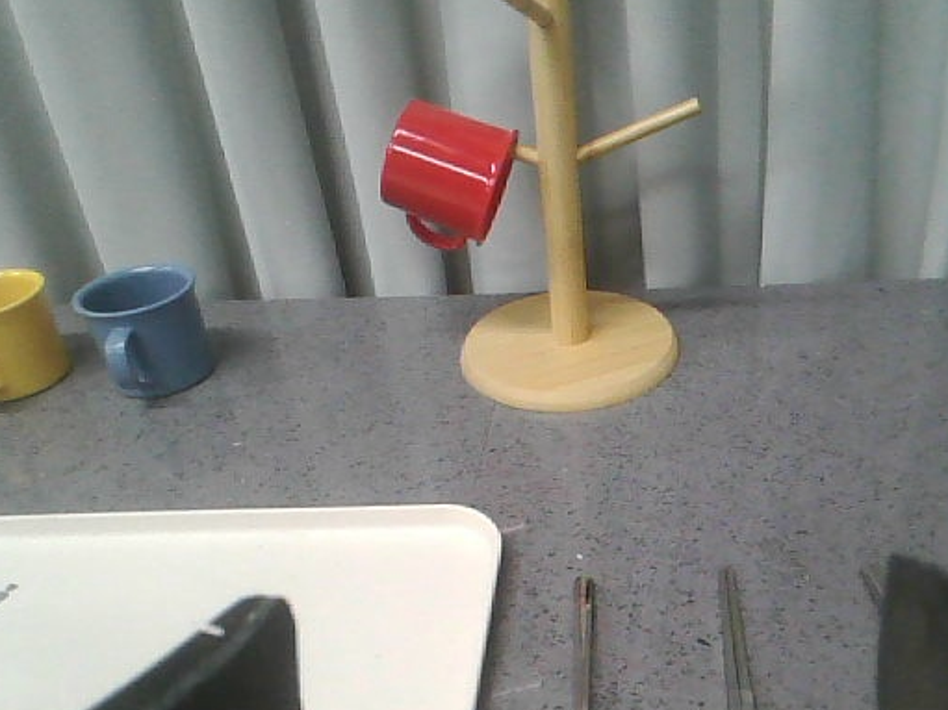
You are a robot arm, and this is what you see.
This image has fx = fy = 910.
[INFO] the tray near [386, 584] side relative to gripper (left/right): Left.
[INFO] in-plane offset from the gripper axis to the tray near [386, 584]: 9.9 centimeters left; 17.0 centimeters down.
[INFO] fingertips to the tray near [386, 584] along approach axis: 29.1 centimeters.
